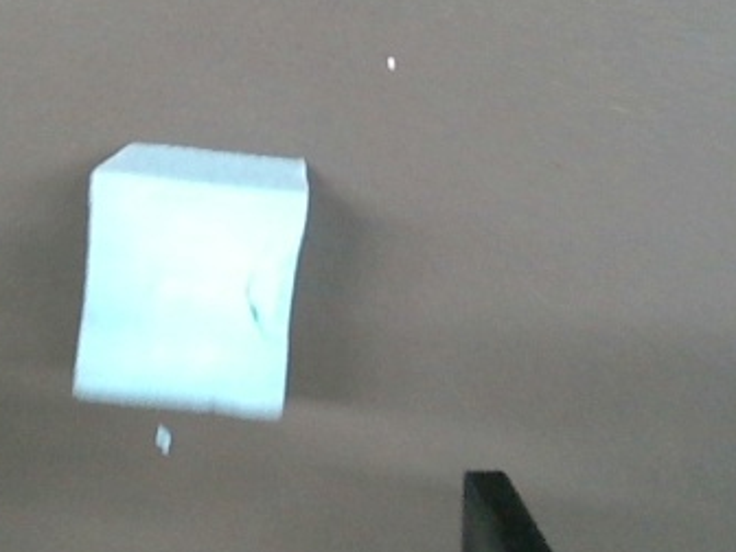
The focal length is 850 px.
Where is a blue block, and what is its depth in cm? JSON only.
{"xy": [196, 231], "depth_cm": 23.0}
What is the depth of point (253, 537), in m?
0.307
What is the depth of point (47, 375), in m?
0.297
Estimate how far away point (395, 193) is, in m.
0.283
